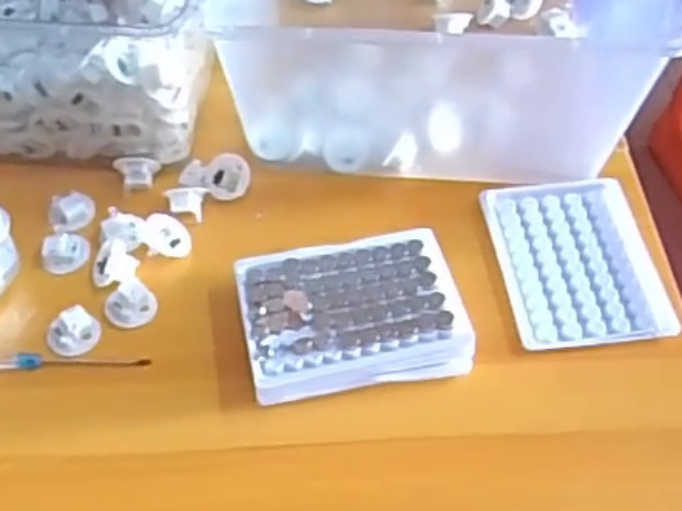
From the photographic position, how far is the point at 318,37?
2.245ft

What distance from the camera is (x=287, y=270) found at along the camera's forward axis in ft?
1.778

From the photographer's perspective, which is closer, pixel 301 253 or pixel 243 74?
pixel 301 253

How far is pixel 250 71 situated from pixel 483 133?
0.179 metres

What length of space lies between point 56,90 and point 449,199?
0.278 meters

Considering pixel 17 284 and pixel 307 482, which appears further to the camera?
pixel 17 284

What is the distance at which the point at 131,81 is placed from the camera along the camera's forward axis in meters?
0.550

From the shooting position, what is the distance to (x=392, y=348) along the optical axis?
50.8 cm

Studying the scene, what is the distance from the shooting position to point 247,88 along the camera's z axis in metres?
0.637

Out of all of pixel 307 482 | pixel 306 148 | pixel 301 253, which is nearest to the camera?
pixel 307 482

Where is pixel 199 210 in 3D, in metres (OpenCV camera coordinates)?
(-0.099, -0.031, 0.595)

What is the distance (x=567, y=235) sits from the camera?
1.927 feet

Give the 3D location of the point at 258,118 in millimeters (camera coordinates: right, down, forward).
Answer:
(-61, -100, 625)

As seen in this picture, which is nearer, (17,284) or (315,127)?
(17,284)

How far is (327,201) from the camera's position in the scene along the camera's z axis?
61.5cm

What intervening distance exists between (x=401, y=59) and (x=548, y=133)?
0.407 feet

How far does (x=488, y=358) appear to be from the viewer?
53.8 cm

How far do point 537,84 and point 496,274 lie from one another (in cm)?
16.9

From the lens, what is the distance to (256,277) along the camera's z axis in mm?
536

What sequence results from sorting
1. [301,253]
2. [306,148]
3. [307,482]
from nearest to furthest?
[307,482] < [301,253] < [306,148]

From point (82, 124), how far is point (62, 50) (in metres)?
0.074

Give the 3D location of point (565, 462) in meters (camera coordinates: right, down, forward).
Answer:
(0.129, 0.120, 0.508)

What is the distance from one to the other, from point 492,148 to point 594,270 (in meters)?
0.120
